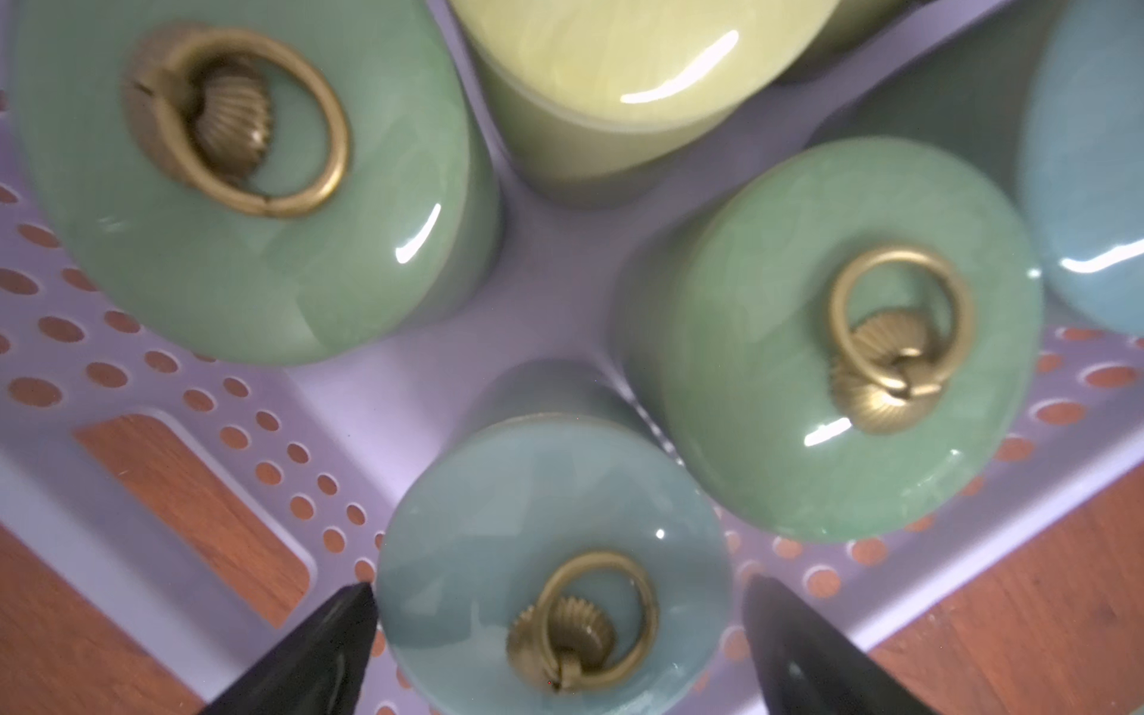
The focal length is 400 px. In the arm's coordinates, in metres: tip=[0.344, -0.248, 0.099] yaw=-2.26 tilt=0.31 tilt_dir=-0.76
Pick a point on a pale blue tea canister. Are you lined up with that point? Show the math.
Pale blue tea canister: pixel (552, 514)
Where the gripper would land: (563, 593)
Error right in the picture ≈ -0.003 m
Error up in the picture ≈ 0.024 m
Picture right, in the arm's axes = (cos(yaw), sin(yaw)) = (cos(-2.26), sin(-2.26)) = (-0.636, -0.772)
Picture up, in the arm's axes = (-sin(yaw), cos(yaw)) = (0.772, -0.636)
Move = error right × picture right + error up × picture up = -0.003 × (-0.636, -0.772) + 0.024 × (0.772, -0.636) = (0.020, -0.013) m
Target = tip + move = (0.344, -0.248) + (0.020, -0.013) = (0.364, -0.261) m
Length of the move = √(0.020² + (-0.013)²) = 0.024 m
Lined up (within 0.02 m)? 0.024 ≥ 0.02, so no
